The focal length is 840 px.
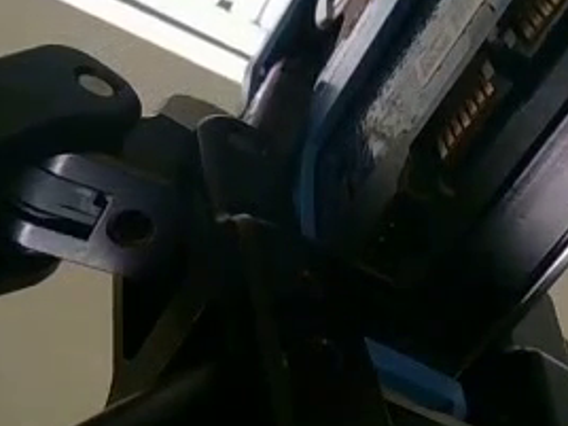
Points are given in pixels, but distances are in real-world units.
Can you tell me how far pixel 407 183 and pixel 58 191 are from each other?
0.044 m

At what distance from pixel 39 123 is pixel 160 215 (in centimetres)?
2.0

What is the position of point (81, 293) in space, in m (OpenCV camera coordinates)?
(-0.367, 0.146, 1.558)

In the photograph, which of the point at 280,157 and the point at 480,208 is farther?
the point at 280,157

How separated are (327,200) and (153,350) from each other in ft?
0.120

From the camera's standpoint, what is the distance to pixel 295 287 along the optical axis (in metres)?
0.094

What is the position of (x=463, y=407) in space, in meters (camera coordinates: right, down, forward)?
(0.023, 0.025, 0.110)

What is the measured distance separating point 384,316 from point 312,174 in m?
0.030

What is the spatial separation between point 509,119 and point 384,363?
0.035m

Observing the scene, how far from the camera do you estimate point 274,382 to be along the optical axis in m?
0.078

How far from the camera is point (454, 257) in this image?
0.354 feet

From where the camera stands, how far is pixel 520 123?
0.330ft

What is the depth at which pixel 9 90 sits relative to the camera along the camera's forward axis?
102 millimetres

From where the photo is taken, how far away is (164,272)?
11.3cm

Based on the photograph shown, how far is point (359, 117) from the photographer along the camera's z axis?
0.130 metres

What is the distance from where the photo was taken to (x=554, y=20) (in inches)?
3.83

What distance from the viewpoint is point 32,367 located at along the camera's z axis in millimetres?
1681

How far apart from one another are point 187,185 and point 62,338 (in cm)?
158.7

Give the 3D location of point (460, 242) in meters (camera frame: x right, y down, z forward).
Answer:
(0.023, 0.004, 0.107)
